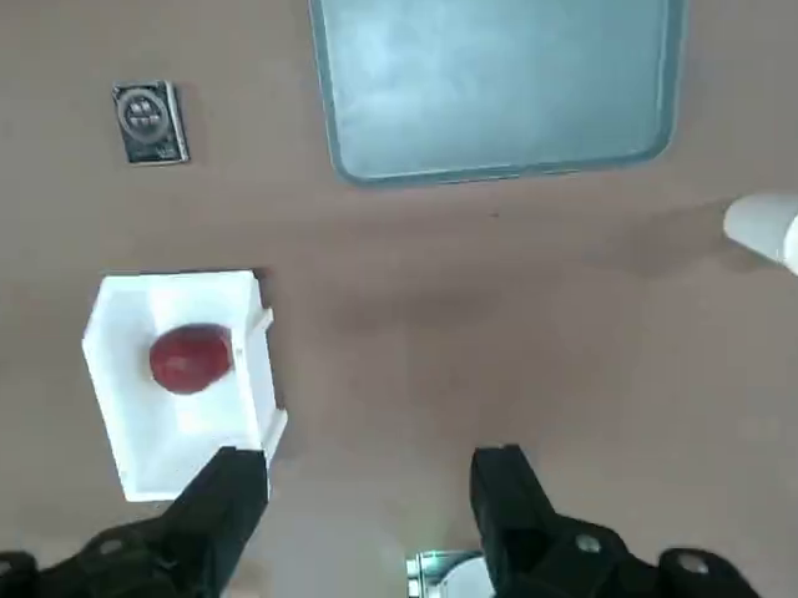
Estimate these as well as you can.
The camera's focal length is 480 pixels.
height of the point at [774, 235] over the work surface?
8 centimetres.
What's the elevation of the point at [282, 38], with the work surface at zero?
0 centimetres.
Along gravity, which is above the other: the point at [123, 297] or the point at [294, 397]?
The point at [123, 297].
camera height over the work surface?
52 centimetres.
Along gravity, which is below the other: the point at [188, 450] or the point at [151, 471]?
The point at [188, 450].
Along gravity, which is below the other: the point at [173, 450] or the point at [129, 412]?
The point at [173, 450].
